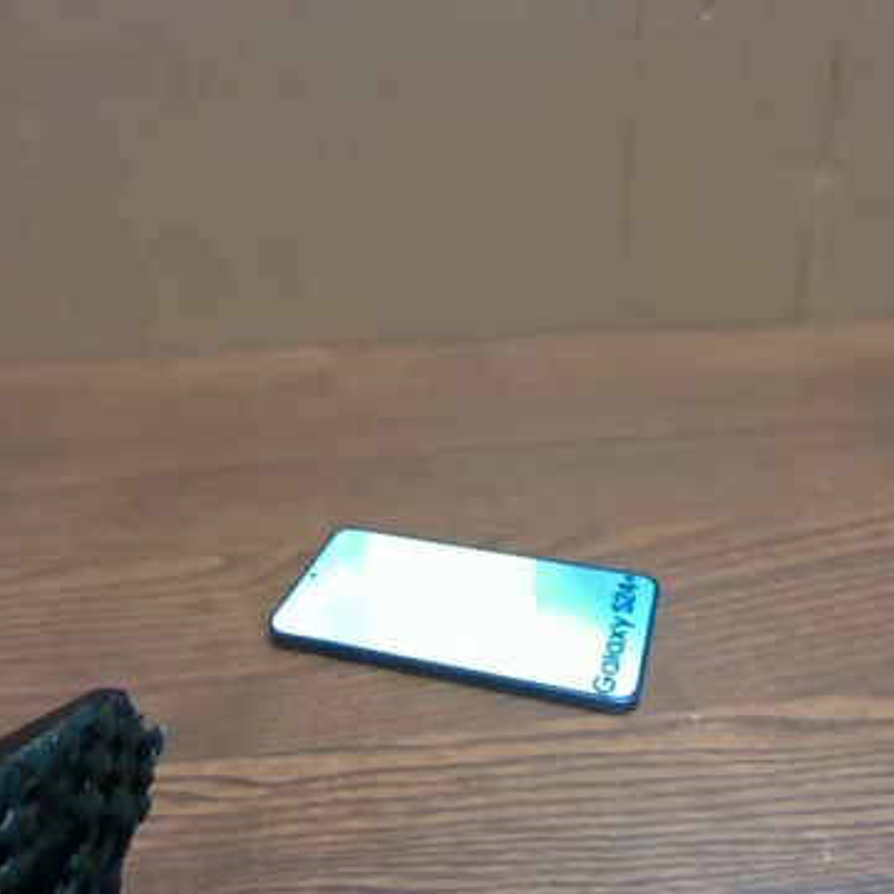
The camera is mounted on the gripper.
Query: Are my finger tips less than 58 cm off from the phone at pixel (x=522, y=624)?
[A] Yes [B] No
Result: A
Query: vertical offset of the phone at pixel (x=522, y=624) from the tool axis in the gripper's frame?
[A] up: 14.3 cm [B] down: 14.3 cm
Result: B
